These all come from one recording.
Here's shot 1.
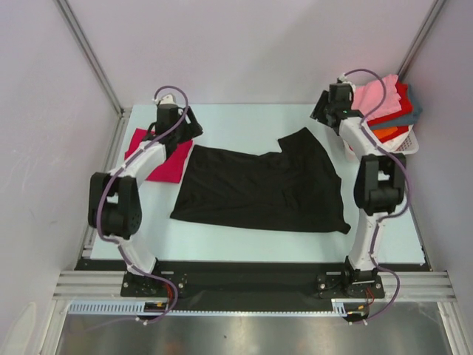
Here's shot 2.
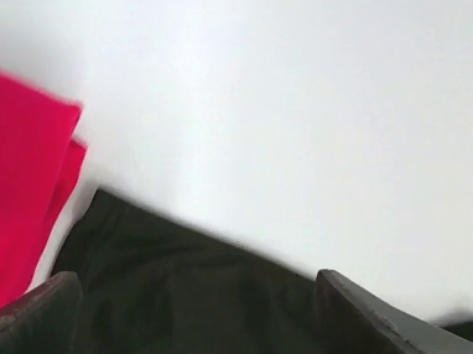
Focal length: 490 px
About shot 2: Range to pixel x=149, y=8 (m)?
0.309 m
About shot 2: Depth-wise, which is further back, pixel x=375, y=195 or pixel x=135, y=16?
pixel x=375, y=195
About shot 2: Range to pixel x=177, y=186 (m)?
0.297 m
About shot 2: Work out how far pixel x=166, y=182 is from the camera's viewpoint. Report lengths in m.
0.295 m
